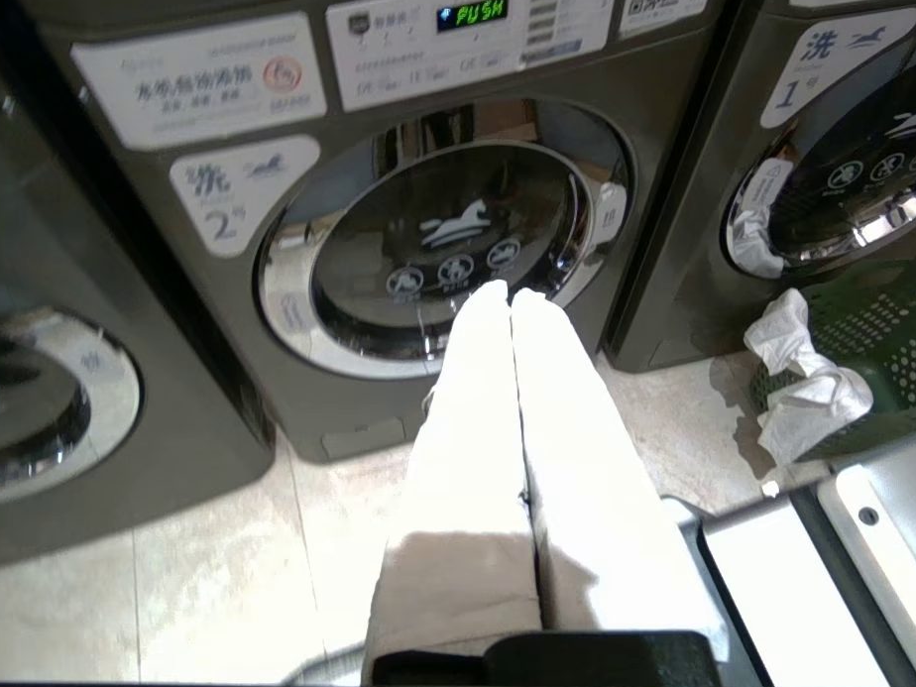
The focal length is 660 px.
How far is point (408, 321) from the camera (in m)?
1.024
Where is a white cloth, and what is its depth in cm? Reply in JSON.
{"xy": [821, 402], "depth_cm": 111.5}
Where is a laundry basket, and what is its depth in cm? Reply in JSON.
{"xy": [909, 326], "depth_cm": 136.9}
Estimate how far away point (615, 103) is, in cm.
77.2
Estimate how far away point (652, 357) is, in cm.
142.0
